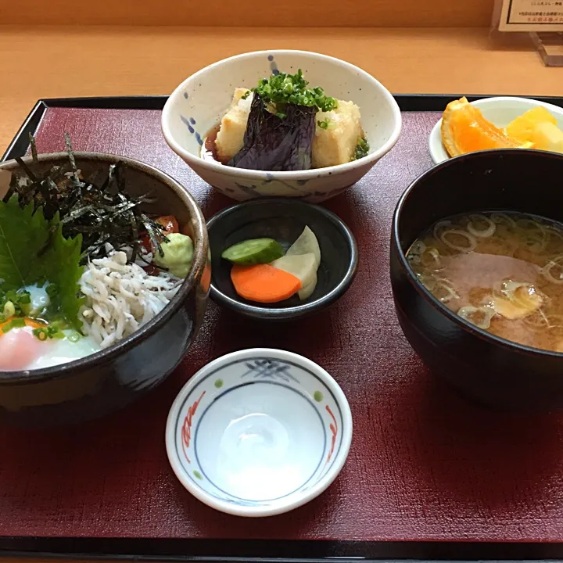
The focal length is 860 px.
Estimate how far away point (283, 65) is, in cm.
61.2
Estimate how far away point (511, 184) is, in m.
0.475
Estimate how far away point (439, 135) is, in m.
0.575
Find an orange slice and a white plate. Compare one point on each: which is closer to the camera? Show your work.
Orange slice: pixel (472, 130), depth ≈ 55.6 cm
White plate: pixel (258, 432), depth ≈ 44.0 cm
Depths: 44.0 < 55.6
Answer: white plate
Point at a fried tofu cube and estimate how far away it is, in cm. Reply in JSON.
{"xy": [233, 126], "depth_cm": 55.0}
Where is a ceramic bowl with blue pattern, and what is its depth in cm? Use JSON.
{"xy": [246, 73], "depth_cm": 61.0}
